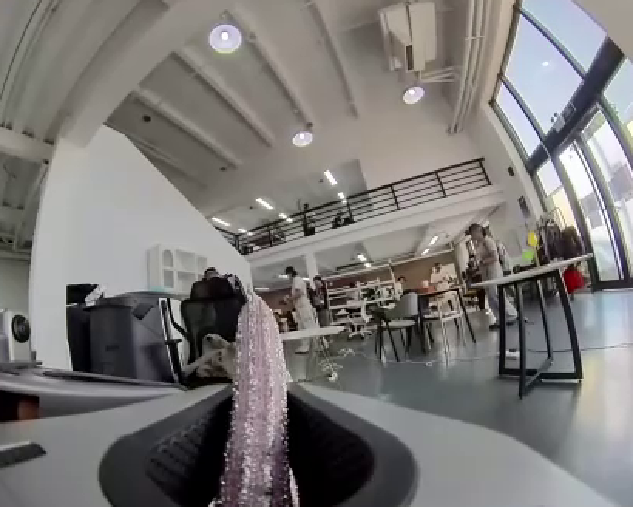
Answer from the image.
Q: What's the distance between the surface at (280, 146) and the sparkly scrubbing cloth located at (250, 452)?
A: distance from the surface at (280, 146) to the sparkly scrubbing cloth located at (250, 452) is roughly 682 cm
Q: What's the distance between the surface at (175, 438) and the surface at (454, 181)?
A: distance from the surface at (175, 438) to the surface at (454, 181) is roughly 658 cm
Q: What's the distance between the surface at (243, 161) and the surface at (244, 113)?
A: distance from the surface at (243, 161) to the surface at (244, 113) is roughly 187 cm
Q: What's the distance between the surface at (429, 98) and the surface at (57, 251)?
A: distance from the surface at (429, 98) to the surface at (57, 251) is roughly 744 cm
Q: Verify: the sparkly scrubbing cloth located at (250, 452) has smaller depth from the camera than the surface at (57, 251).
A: yes
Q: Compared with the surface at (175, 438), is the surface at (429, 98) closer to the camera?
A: no
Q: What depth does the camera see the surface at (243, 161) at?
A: From where the picture was taken, the surface at (243, 161) is about 635 cm away.
